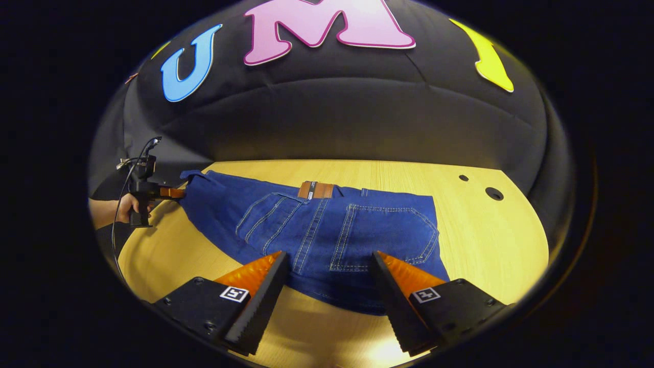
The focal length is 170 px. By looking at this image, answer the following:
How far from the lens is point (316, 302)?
5.58 inches

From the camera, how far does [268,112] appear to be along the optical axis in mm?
351

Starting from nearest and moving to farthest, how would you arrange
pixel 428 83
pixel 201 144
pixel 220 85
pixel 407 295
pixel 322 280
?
pixel 407 295 → pixel 322 280 → pixel 428 83 → pixel 220 85 → pixel 201 144

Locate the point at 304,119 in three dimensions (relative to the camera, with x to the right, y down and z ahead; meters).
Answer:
(-0.055, -0.184, 0.356)

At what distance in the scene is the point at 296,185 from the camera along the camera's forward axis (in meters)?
0.359

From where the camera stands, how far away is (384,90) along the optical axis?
0.875 feet

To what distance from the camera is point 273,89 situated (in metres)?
0.299

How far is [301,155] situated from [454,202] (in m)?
0.399

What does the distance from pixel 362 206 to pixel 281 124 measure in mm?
302

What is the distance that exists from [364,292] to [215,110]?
0.578 metres

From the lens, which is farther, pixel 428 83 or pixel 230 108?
pixel 230 108

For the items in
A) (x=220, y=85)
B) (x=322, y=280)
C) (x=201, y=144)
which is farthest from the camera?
(x=201, y=144)

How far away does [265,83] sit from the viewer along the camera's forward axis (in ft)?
0.941

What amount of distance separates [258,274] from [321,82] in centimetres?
37.2

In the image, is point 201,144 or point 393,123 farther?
point 201,144

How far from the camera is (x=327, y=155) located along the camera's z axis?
16.84 inches

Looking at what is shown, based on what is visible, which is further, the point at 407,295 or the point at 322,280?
the point at 322,280

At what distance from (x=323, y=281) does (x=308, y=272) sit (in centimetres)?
2.1

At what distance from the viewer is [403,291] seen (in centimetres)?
7.5

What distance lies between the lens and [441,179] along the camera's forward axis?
1.028 ft

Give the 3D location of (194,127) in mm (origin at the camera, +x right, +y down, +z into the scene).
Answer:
(-467, -242, 393)

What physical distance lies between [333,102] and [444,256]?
1.254ft

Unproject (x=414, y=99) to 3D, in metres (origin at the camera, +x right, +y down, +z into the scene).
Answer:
(0.184, -0.213, 0.263)
